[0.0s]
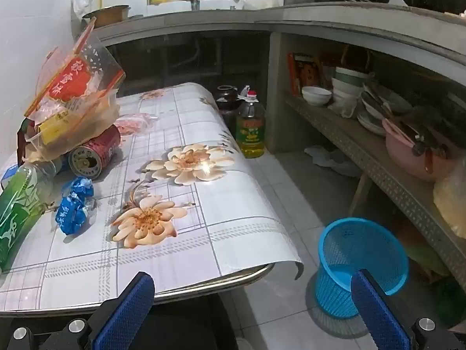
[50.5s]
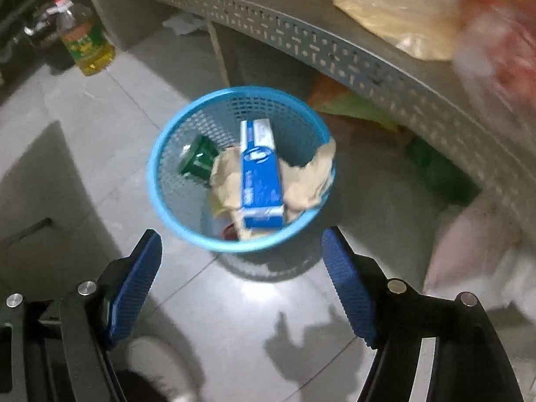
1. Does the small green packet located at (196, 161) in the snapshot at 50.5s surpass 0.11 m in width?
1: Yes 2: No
2
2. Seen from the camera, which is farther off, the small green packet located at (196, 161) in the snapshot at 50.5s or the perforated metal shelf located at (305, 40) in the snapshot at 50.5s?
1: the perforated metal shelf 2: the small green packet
2
